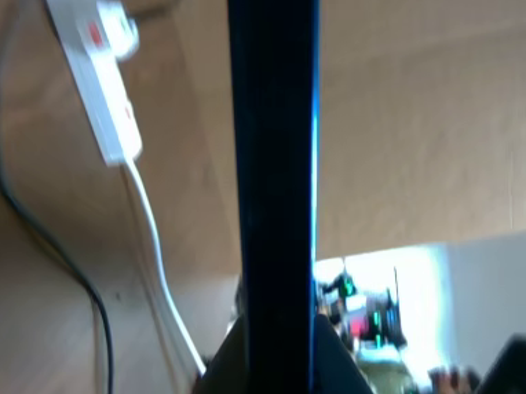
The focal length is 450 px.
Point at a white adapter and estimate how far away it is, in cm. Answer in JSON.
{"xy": [98, 35], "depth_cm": 39.8}
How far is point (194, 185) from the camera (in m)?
0.77
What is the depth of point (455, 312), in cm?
389.8
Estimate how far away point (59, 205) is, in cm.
37.1
